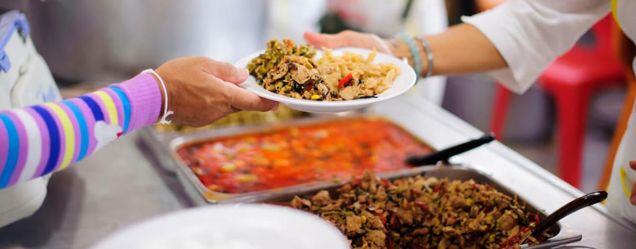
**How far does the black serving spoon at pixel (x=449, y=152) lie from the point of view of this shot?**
116.6 cm.

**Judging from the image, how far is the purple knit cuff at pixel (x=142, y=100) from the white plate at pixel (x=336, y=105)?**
24.3 cm.

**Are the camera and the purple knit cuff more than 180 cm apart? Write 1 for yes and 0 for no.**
0

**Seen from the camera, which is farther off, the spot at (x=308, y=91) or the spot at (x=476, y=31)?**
The spot at (x=476, y=31).

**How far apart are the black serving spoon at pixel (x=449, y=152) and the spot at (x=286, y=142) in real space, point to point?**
33.7 cm.

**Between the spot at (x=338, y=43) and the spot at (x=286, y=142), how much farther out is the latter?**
20.3 cm.

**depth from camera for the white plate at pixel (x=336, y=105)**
94.2 cm.

